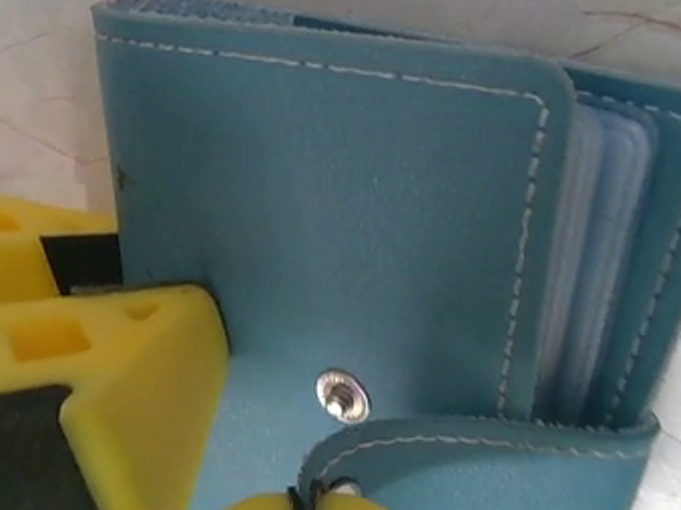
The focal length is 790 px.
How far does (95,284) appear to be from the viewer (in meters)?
0.129

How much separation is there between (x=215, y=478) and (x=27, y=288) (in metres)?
0.045

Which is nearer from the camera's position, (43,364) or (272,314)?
(43,364)

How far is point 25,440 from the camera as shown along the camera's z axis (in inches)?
3.20

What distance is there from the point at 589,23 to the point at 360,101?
0.029m

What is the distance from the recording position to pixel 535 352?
0.318 feet

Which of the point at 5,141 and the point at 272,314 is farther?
the point at 5,141

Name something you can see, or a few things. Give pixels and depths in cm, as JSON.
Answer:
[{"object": "bare metal snap", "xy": [342, 398], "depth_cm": 11.4}, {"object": "closing strap", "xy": [503, 452], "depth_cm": 10.1}]

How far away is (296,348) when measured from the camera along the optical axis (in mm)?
114

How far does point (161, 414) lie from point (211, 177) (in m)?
0.032

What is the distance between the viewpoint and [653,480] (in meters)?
0.120

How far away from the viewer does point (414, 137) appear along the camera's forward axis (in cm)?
9.0

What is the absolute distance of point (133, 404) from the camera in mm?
93

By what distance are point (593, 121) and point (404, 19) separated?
1.13 inches

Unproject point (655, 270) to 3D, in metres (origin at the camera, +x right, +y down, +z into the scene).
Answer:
(0.038, 0.002, 0.097)

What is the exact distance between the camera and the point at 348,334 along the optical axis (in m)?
0.108

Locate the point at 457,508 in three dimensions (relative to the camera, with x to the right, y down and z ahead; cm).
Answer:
(1.5, 3.4, 10.6)

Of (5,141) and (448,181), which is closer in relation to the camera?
(448,181)
